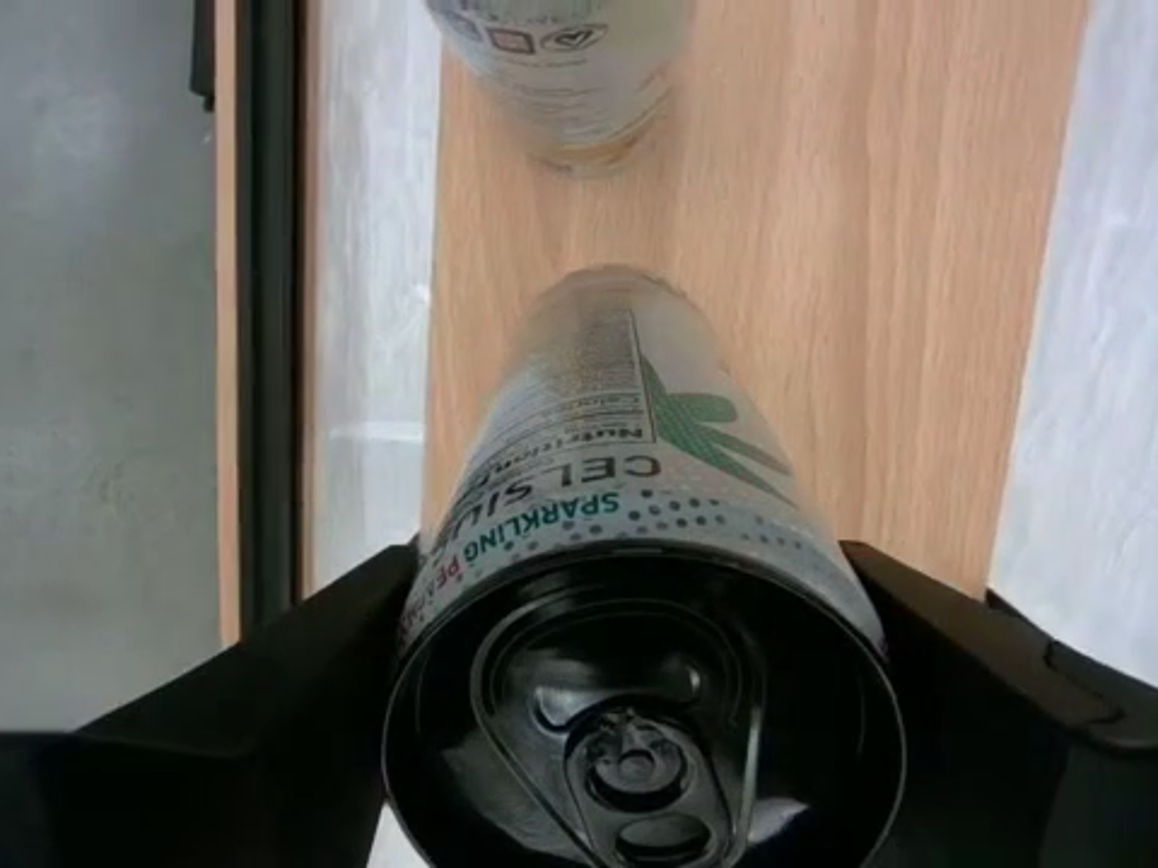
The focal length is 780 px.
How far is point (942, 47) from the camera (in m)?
0.233
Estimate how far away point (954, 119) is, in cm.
23.6
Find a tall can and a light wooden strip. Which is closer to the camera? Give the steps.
Tall can: pixel (647, 719), depth ≈ 8.2 cm
Light wooden strip: pixel (833, 196), depth ≈ 24.4 cm
Compare the depths: 8.2 < 24.4
Answer: tall can
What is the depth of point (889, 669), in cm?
7.6
